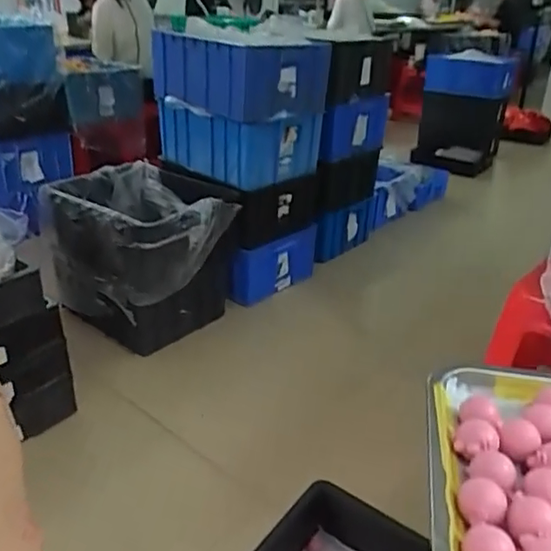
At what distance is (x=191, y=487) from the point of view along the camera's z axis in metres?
1.36

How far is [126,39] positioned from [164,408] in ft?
5.24

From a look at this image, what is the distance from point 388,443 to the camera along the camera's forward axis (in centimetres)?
187.7

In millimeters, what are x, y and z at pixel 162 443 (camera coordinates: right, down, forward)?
(-299, 443, 1463)

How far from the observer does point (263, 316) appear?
83.48 inches

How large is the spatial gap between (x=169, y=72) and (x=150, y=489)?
4.004 ft

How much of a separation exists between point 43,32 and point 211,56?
81.7cm

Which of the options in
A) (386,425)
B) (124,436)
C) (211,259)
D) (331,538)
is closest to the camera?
(331,538)

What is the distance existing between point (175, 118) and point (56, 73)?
0.61 m

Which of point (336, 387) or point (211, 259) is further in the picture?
point (336, 387)

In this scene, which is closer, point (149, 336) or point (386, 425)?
point (149, 336)

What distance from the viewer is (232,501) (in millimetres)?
1292

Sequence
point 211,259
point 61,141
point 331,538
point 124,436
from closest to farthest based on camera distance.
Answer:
point 331,538 → point 124,436 → point 211,259 → point 61,141

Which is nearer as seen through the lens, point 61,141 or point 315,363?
point 315,363

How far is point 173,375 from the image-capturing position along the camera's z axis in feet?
6.98

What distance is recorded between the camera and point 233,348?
210.0cm

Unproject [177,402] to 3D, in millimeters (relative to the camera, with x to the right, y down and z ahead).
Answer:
(-371, 483, 2107)

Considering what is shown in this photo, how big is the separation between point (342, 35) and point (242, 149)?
2.121ft

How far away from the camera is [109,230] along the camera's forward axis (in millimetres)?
1559

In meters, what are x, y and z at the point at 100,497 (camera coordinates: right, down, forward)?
(-0.434, 0.550, 1.376)

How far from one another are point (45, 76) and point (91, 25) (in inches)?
26.74

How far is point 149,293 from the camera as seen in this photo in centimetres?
162.6

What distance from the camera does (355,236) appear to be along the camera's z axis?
8.204ft
